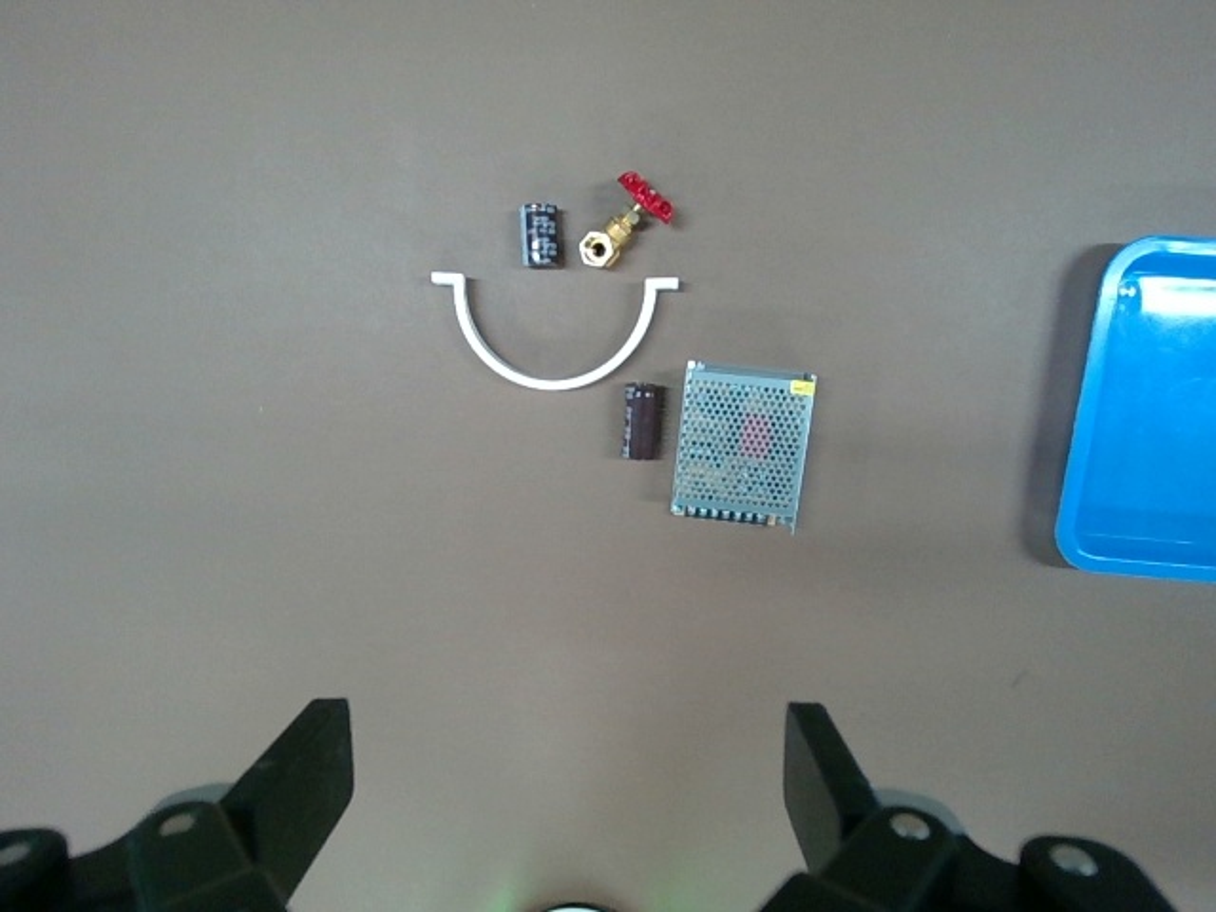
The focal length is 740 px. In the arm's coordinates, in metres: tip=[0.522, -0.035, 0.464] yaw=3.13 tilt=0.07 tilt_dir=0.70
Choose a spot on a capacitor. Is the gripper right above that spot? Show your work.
Capacitor: at (643, 398)
Going straight down, the gripper lands at: (633, 462)
Error right in the picture ≈ 0.009 m
Error up in the picture ≈ 0.055 m
Picture right, in the arm's axes = (cos(yaw), sin(yaw)) = (cos(3.13), sin(3.13)) = (-1.000, 0.012)
Picture up, in the arm's axes = (-sin(yaw), cos(yaw)) = (-0.012, -1.000)
Move = error right × picture right + error up × picture up = 0.009 × (-1.000, 0.012) + 0.055 × (-0.012, -1.000) = (-0.010, -0.055) m
Target = tip + move = (0.522, -0.035) + (-0.010, -0.055) = (0.512, -0.090) m
Distance to move = √((-0.010)² + (-0.055)²) = 0.056 m
Lined up (within 0.02 m)? 0.056 ≥ 0.02, so no
